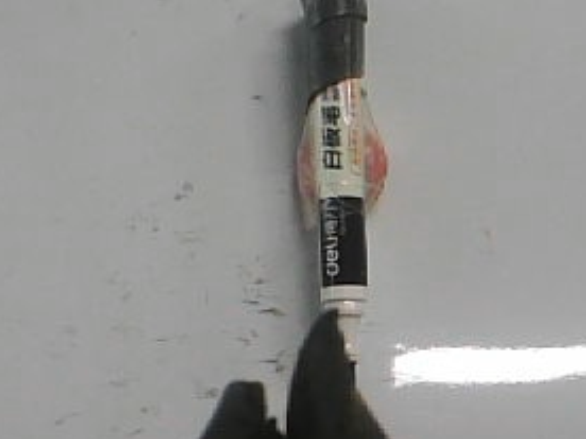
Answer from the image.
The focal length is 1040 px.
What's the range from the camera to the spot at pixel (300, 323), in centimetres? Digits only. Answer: 33.7
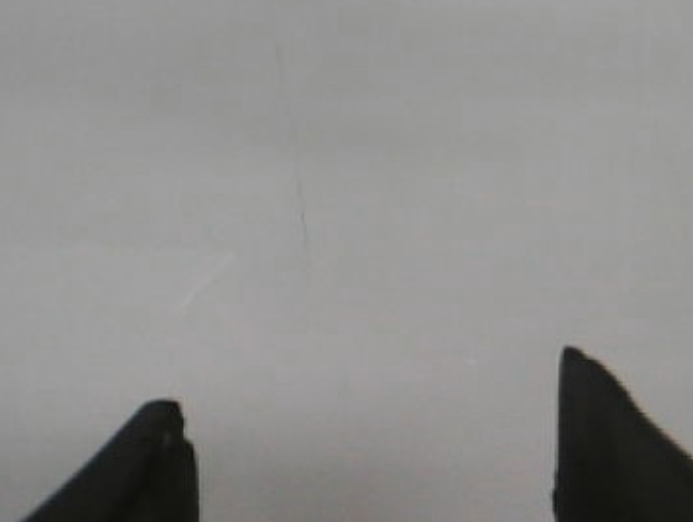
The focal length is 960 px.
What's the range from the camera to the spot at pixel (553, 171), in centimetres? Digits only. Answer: 30.9
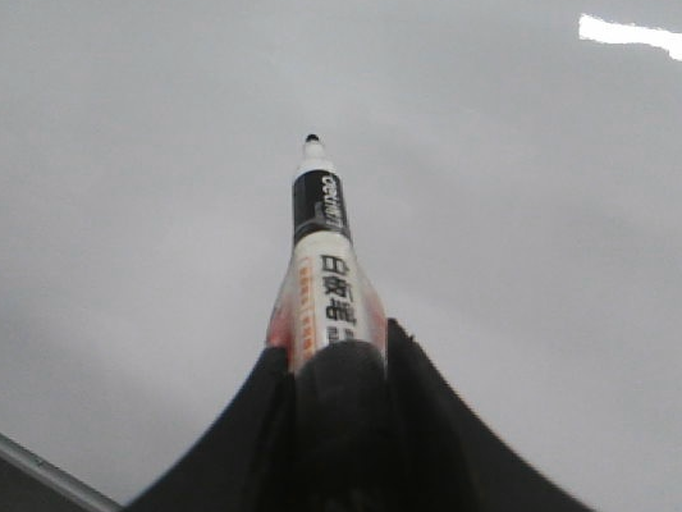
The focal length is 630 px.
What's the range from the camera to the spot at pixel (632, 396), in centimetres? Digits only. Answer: 28.0
